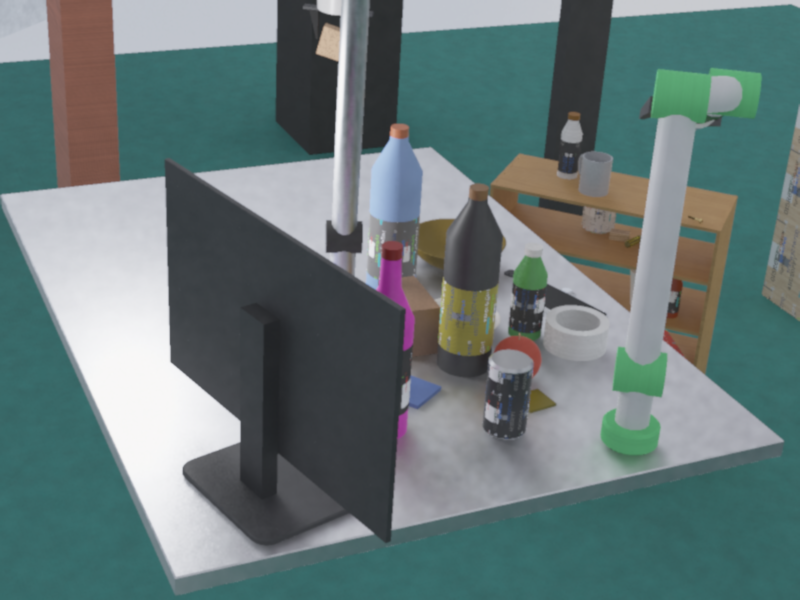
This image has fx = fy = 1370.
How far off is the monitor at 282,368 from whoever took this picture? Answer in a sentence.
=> The camera is 1.78 m from the monitor at 282,368.
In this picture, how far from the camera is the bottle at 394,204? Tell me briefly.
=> 2.32 m, roughly.
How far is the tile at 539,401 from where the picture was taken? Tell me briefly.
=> Roughly 2.13 m.
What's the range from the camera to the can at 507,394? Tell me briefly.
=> Roughly 2.00 m.
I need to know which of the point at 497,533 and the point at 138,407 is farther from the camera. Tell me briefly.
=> The point at 497,533, I'd say.
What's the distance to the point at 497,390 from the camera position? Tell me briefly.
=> Around 2.00 m.
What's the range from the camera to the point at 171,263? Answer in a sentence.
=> The depth is 1.95 m.
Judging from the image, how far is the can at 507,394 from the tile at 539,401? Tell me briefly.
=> Somewhere around 0.15 m.
